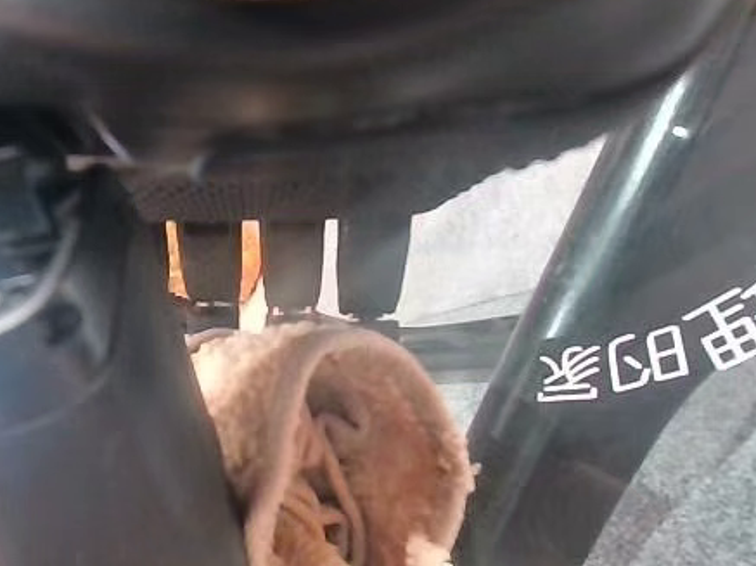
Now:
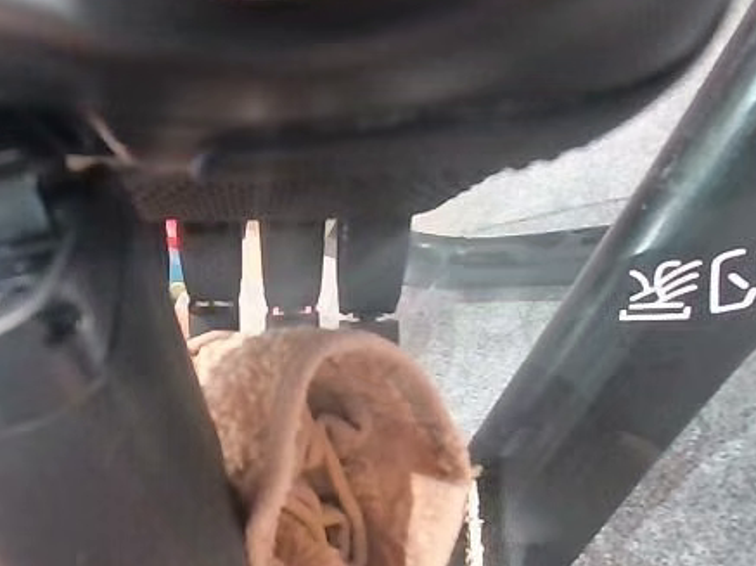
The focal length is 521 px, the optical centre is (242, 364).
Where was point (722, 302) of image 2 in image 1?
[622, 381]
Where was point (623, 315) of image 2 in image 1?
[541, 397]
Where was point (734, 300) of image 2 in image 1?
[631, 379]
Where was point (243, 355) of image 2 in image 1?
moved
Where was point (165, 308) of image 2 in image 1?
on the gripper
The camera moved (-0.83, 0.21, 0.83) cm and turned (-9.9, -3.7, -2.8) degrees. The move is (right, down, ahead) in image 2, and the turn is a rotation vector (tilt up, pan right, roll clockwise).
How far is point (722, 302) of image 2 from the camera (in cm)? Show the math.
Match in image 1: (622, 381)
Lens distortion: small
Corrected for the turn = (622, 381) rotated by (9.9, 3.7, 2.8) degrees = (680, 310)
Shift in x = 680 - 722 = -42 px
Pixels from centre = 680 - 242 = 438 px
Depth = (focal length * move right - pixels from centre * move ahead) / shift = (521 * (-0.83) - 438 * 0.83) / (-42) = (-432.43 - 363.54) / (-42) = -795.97 / (-42) = 19.0 cm
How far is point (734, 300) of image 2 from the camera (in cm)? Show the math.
Match in image 1: (631, 379)
Lens distortion: small
Corrected for the turn = (631, 379) rotated by (9.9, 3.7, 2.8) degrees = (690, 308)
Shift in x = 690 - 734 = -44 px
Pixels from centre = 690 - 242 = 448 px
Depth = (focal length * move right - pixels from centre * move ahead) / shift = (521 * (-0.83) - 448 * 0.83) / (-44) = (-432.43 - 371.84) / (-44) = -804.27 / (-44) = 18.3 cm
